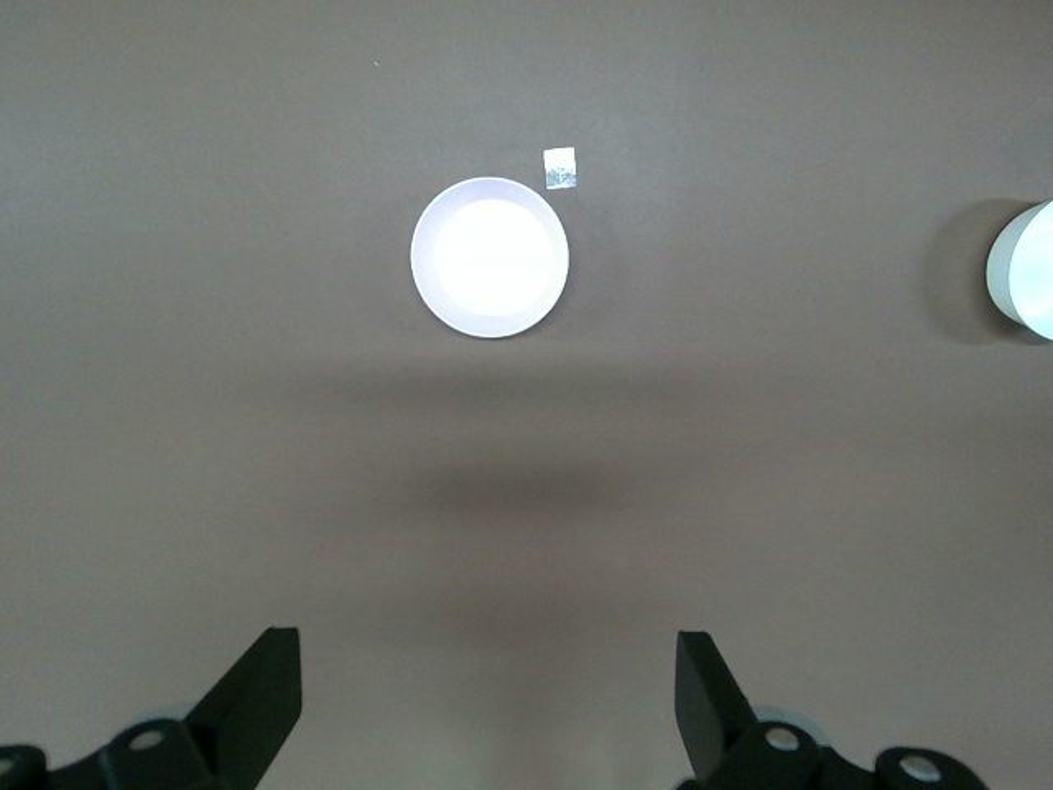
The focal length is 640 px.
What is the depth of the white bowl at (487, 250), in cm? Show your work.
True span ≈ 12.6 cm
Opposite edges: (490, 178), (490, 336)
Apparent span = 336 − 178 = 158 px
Depth = focal length × true span / apparent span = 640 × 12.6 / 158 = 51.0 cm
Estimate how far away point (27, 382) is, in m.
0.553
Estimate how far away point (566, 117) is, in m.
0.500
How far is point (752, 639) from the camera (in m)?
0.606
